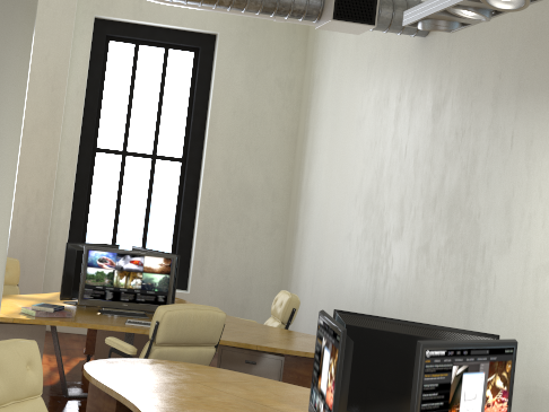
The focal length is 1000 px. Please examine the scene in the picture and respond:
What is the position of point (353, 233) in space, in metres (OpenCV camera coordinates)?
(0.78, 0.27, 10.40)

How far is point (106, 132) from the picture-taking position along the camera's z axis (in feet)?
65.5

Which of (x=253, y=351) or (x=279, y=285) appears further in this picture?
(x=279, y=285)

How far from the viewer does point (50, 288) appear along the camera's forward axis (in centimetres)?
1218

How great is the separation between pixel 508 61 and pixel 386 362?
3.29 m

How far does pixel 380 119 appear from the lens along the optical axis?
32.7 ft

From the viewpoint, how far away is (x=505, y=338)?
7.09 metres

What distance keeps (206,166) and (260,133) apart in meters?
0.82

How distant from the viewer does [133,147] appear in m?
20.3

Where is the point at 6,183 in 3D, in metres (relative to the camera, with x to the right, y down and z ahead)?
(-1.57, -0.13, 5.72)

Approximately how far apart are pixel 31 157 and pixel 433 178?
5.39 metres

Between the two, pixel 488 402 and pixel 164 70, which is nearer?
pixel 488 402

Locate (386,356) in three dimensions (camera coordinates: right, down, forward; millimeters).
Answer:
(533, 724, 4979)

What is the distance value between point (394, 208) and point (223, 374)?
3.67 metres

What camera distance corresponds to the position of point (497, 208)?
24.3 ft

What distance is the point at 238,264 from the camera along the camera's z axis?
502 inches

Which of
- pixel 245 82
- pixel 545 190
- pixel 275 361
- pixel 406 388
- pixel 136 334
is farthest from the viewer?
pixel 245 82

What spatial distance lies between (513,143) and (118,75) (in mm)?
13829

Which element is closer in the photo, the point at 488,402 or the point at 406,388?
the point at 488,402

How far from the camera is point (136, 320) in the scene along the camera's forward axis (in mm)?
8250

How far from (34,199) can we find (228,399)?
23.5 feet

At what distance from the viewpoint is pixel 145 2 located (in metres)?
12.4

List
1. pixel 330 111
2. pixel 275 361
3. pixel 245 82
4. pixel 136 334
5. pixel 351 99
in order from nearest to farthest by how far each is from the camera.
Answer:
pixel 275 361, pixel 136 334, pixel 351 99, pixel 330 111, pixel 245 82
